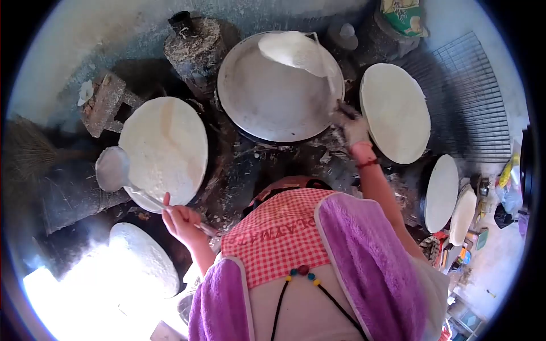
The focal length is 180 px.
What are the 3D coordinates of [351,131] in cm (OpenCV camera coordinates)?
(20.5, -9.0, 38.3)

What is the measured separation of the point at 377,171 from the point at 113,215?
59.78 inches

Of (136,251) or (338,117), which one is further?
(136,251)

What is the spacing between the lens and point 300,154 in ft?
4.221

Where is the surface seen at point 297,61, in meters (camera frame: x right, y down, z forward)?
(0.087, -0.316, 0.441)

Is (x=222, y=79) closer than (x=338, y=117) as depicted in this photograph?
No

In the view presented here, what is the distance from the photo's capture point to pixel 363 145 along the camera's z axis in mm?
373

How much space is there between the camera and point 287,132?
18.71 inches

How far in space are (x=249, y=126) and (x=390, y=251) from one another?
17.12 inches

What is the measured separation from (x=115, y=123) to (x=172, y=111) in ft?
1.189

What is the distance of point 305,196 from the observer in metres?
0.331

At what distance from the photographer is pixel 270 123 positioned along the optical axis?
0.470 metres

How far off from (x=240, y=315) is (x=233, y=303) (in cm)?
2.0

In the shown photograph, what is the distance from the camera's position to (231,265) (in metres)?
0.226

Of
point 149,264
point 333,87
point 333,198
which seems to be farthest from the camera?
point 149,264

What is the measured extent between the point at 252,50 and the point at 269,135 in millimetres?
283

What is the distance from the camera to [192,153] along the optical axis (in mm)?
472

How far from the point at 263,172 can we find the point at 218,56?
0.883 meters

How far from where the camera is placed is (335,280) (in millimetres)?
162

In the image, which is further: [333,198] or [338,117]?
[338,117]

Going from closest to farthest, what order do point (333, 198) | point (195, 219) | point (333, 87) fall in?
point (333, 198) → point (195, 219) → point (333, 87)

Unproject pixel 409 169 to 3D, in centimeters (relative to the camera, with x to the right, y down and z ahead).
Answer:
(67.8, 0.1, 63.2)

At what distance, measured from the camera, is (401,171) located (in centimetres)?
70.9
